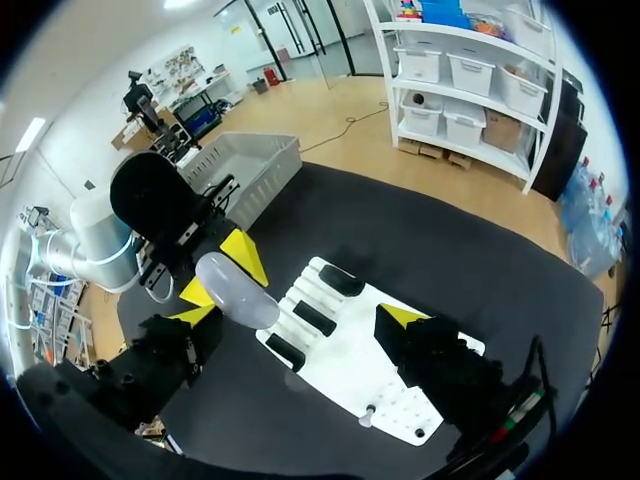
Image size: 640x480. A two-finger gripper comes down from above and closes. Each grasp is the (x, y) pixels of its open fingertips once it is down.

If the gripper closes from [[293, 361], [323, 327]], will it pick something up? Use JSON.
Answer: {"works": false, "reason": "finger_hits_object"}

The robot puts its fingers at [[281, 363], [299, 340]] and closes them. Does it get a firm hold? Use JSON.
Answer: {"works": true}

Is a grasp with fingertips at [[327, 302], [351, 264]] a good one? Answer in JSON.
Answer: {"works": true}

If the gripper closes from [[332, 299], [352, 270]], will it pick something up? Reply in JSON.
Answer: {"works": true}

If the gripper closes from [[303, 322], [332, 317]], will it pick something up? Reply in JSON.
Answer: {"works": false, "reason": "finger_hits_object"}

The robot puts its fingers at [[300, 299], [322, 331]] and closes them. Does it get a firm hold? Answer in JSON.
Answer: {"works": false, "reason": "finger_hits_object"}

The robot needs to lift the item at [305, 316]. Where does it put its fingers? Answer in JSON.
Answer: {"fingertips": [[309, 332], [327, 307]]}

